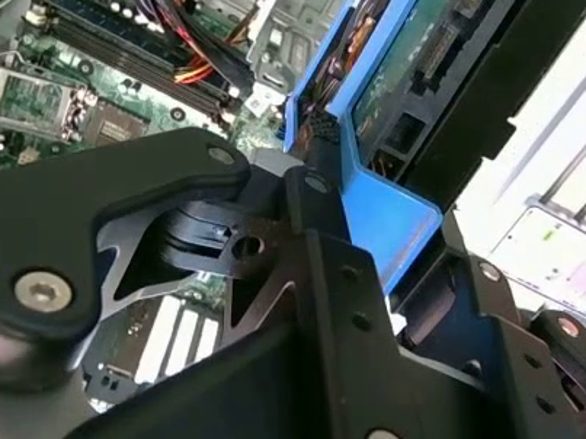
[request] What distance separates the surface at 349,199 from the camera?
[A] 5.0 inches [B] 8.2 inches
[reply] A
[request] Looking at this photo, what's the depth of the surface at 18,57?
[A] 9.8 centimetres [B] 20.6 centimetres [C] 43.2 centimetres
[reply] C
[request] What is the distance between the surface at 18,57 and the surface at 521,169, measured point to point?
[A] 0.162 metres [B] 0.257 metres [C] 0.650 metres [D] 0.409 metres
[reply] D
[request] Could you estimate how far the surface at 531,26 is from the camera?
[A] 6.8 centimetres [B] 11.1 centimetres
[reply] B
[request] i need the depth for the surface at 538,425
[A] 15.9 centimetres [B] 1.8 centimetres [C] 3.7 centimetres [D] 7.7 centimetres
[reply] D
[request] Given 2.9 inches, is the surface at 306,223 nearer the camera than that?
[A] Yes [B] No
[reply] B
